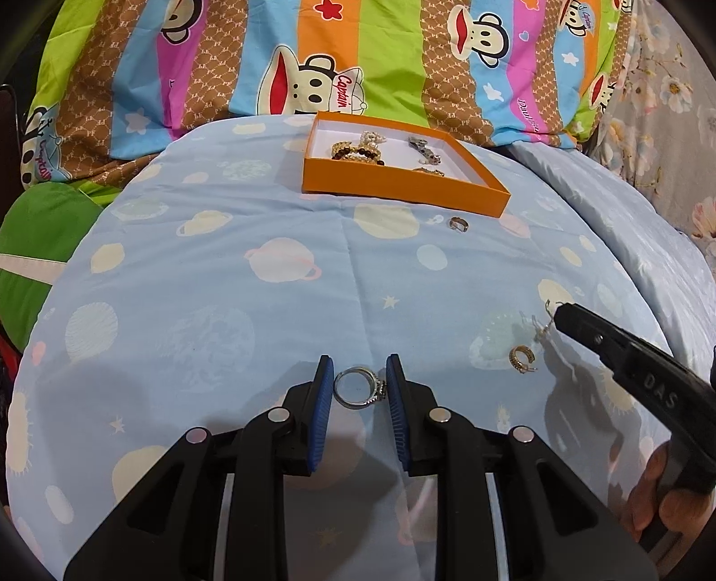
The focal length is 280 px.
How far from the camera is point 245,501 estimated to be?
42 mm

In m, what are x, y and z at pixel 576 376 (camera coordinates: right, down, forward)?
(0.155, 0.061, 0.145)

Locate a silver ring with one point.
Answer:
(358, 388)

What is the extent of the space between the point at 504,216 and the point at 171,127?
623 millimetres

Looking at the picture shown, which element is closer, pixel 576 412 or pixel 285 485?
pixel 285 485

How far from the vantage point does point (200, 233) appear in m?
0.181

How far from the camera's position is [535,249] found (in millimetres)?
241

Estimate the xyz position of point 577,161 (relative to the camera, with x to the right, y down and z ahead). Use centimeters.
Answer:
(71.0, -41.8, 61.2)

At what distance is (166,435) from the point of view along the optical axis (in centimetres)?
9.2

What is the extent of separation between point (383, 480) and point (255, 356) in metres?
0.084

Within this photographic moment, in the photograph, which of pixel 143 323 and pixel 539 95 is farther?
pixel 539 95

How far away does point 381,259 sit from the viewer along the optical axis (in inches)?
7.48

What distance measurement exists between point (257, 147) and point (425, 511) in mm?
371

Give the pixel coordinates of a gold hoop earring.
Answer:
[521, 358]

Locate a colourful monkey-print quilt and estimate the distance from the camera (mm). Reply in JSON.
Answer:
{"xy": [313, 65], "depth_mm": 398}

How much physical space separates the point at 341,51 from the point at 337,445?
2.051ft

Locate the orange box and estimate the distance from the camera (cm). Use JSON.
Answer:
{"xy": [403, 185], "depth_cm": 23.5}

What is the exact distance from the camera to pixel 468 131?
490 millimetres

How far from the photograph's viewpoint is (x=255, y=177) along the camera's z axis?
0.797ft

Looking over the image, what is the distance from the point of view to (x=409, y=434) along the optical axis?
71mm

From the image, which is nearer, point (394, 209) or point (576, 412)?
point (576, 412)
